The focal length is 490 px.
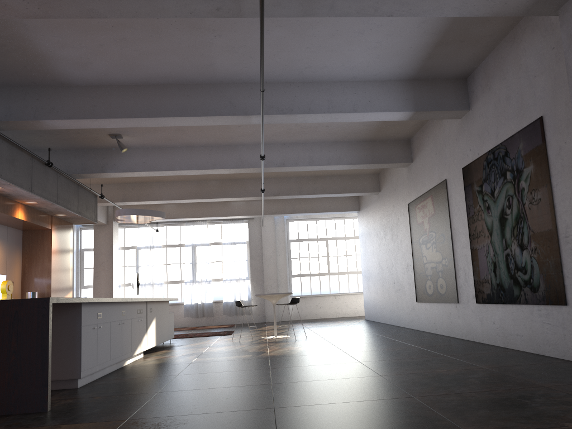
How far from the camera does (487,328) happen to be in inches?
284

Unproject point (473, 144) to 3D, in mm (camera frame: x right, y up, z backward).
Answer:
(2489, 1199, -7379)

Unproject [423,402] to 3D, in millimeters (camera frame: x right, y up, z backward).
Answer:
(876, -1329, -3712)

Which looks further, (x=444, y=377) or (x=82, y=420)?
(x=444, y=377)

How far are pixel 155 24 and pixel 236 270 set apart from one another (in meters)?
13.1

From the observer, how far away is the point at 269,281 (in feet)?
59.1

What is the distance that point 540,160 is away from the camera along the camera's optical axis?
5643 millimetres

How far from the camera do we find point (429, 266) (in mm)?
9564

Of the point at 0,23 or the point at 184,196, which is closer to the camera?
the point at 0,23

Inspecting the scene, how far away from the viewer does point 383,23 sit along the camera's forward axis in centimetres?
584

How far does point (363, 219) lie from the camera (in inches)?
610

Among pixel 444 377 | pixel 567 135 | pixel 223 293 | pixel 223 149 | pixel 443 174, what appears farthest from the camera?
pixel 223 293

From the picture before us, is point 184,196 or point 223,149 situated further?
point 184,196

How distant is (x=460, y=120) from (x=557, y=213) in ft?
9.48

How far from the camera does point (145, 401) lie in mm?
4364

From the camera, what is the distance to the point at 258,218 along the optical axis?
18.4 meters

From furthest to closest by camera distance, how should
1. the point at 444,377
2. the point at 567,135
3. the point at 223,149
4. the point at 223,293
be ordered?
1. the point at 223,293
2. the point at 223,149
3. the point at 567,135
4. the point at 444,377

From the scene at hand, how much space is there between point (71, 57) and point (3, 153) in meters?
1.96

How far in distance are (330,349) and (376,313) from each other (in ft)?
22.3

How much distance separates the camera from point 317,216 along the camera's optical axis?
18805mm

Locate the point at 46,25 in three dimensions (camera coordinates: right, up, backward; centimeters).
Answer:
(-288, 221, -547)

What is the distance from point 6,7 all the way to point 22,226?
19.5 ft

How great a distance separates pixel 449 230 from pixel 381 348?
2439 millimetres
